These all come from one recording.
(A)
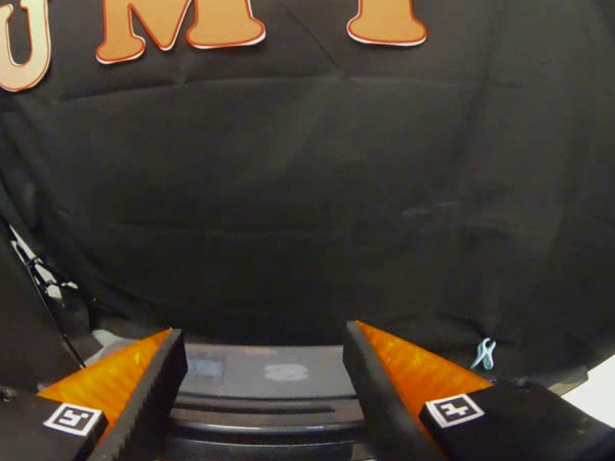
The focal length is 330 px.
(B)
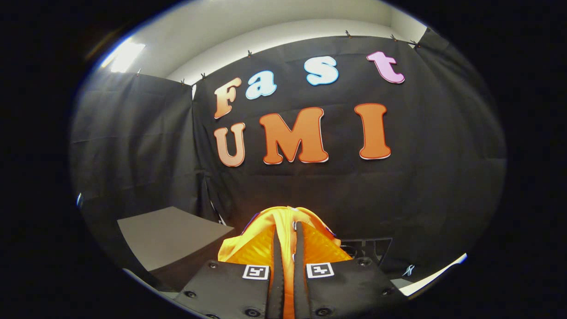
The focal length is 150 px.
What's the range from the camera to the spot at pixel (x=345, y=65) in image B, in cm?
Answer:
66.0 cm.
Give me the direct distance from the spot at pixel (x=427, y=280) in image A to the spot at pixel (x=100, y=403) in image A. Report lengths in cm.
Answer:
Looks like 89.1 cm.
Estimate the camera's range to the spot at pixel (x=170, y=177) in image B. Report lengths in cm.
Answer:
It's 86.6 cm away.
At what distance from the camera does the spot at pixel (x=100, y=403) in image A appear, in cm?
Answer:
7.6 cm from the camera.
